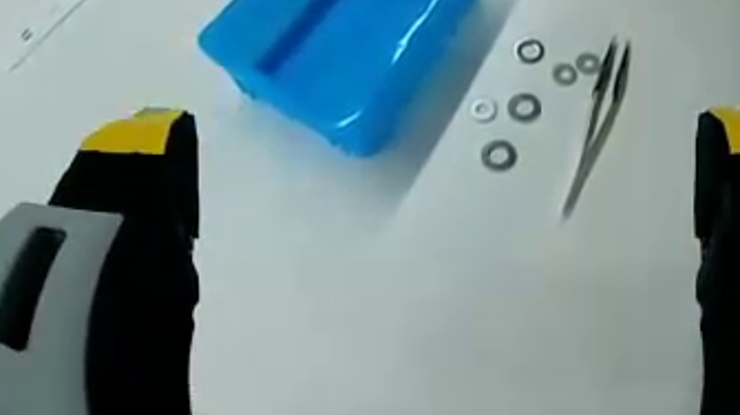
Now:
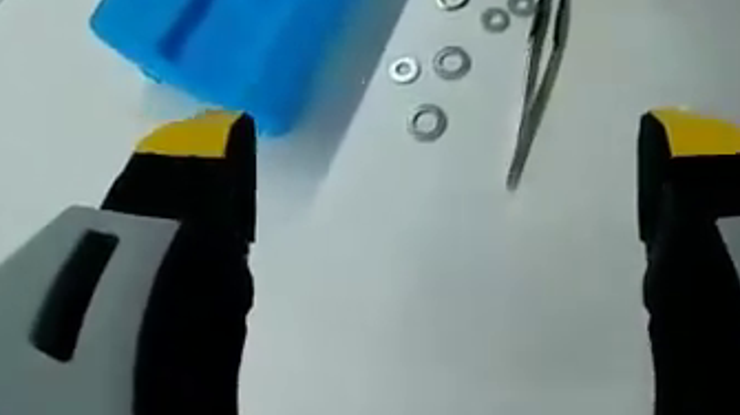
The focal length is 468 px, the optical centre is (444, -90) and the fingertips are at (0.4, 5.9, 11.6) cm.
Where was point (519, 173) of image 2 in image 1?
[575, 204]
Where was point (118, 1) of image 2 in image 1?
[226, 23]
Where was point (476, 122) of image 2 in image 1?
[541, 159]
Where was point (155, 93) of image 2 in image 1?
[249, 108]
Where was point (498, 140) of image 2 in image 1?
[558, 175]
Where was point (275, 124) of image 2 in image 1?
[364, 146]
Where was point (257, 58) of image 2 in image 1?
[351, 87]
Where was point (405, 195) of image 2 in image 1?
[475, 219]
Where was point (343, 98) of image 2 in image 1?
[428, 130]
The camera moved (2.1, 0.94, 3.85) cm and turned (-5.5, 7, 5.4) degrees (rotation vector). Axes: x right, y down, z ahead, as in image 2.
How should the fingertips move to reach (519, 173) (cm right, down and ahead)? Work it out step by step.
Match in image 1: (575, 204)
Lens distortion: too large to triangulate
Depth by eye: about 18.0 cm
Right of the camera: about 3.3 cm
Down from the camera: about 11.6 cm
Offset = (right, down, depth) - fingertips = (3.3, 11.6, 18.0) - (0.4, 5.9, 11.6) = (2.9, 5.7, 6.4) cm
Between the fingers? no
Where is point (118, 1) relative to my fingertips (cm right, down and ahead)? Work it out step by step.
Match in image 1: (226, 23)
Lens distortion: too large to triangulate
Depth by eye: about 20.5 cm
Right of the camera: about -17.7 cm
Down from the camera: about 4.9 cm
Offset = (right, down, depth) - fingertips = (-17.7, 4.9, 20.5) - (0.4, 5.9, 11.6) = (-18.1, -1.0, 8.9) cm
Between the fingers? no
